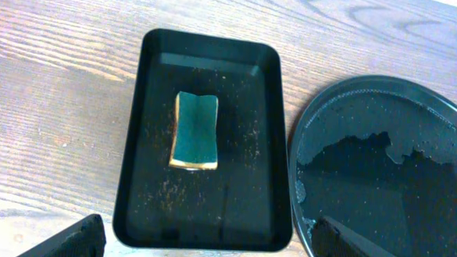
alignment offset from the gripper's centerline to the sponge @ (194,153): 17 mm left, then 70 mm down
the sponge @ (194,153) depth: 291 mm
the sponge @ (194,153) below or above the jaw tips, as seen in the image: above
